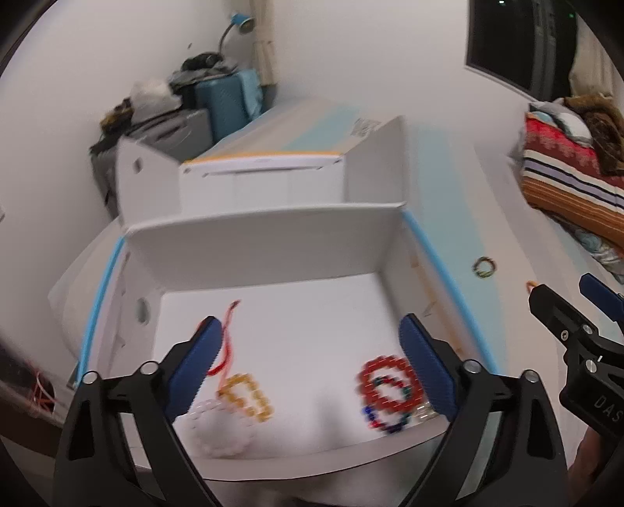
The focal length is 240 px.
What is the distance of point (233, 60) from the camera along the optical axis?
0.781 m

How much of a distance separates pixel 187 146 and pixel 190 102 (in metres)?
0.243

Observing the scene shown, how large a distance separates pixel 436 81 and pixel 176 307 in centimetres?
131.0

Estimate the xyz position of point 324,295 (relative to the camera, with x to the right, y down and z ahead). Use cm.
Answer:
(1.9, 5.3, 31.4)

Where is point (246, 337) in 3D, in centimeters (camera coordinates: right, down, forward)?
(-7.6, 9.6, 26.6)

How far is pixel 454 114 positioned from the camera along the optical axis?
2.863 feet

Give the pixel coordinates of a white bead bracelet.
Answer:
(218, 429)

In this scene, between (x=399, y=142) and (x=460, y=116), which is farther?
(x=460, y=116)

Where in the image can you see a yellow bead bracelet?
(247,396)

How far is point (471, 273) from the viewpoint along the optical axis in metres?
0.351

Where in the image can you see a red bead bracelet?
[390,384]

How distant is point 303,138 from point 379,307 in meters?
0.705

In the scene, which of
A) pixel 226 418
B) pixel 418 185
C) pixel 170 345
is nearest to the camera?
pixel 226 418

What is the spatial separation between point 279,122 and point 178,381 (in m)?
1.017

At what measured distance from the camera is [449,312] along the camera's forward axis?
0.627 feet

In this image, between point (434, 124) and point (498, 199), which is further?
point (434, 124)

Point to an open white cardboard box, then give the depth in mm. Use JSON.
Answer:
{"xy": [265, 245], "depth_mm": 270}

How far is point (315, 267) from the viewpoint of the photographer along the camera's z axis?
1.022ft

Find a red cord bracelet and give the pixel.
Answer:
(228, 343)

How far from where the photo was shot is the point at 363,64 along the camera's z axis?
0.863m

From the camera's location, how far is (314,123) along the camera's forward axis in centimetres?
89.8

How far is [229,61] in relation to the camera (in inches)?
30.27
